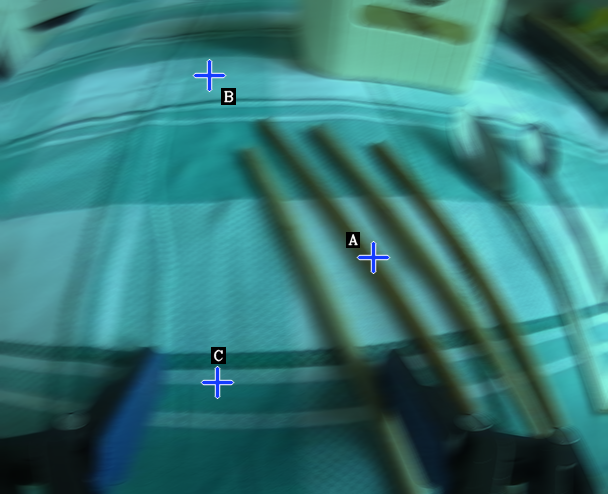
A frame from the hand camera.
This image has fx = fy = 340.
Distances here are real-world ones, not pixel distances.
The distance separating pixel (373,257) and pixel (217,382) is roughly 8.1 centimeters.
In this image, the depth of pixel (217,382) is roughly 11.1 centimeters.
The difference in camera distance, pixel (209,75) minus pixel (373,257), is 9.8 centimeters.
